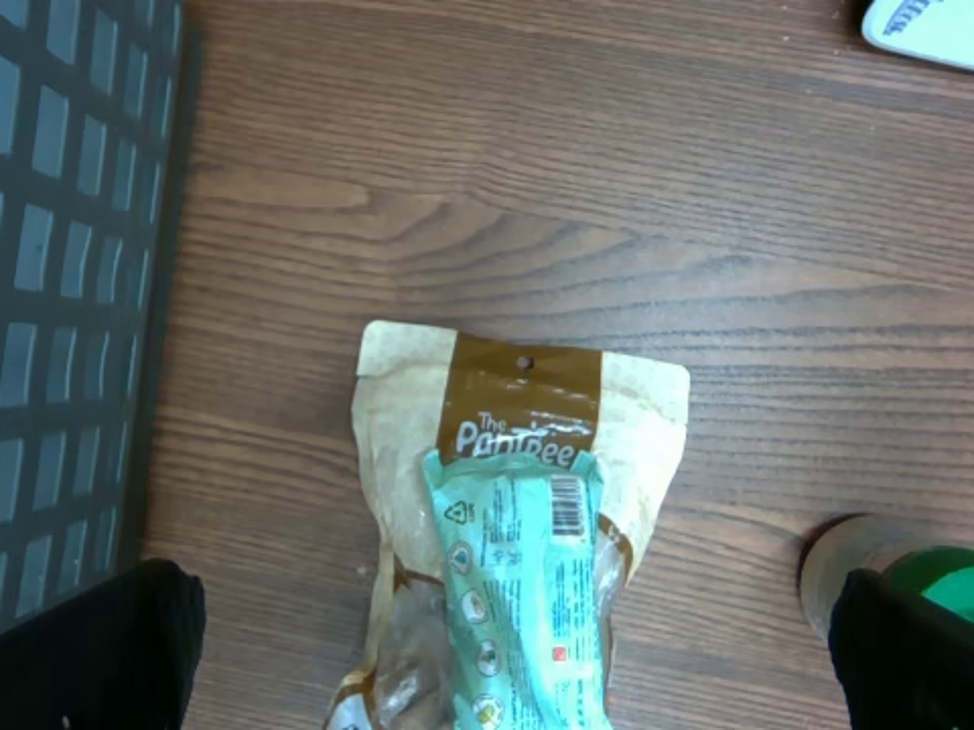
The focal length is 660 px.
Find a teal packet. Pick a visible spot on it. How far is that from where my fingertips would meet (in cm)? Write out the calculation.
Where the fingertips would meet: at (502, 599), depth: about 9.5 cm
Teal packet: at (514, 503), depth: about 26.6 cm
Ahead = object depth - fingertip depth = 26.6 - 9.5 = 17.1 cm
Right of the fingertips: about 0.3 cm
Down from the fingertips: about 2.2 cm
Straight-line distance = sqrt(ahead^2 + right^2 + down^2) = sqrt(17.1^2 + 0.3^2 + 2.2^2) = 17.2 cm
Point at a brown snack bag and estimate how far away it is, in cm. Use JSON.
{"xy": [469, 396], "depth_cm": 29.2}
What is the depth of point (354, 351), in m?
0.317
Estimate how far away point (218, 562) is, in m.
0.317
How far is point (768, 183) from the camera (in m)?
0.314
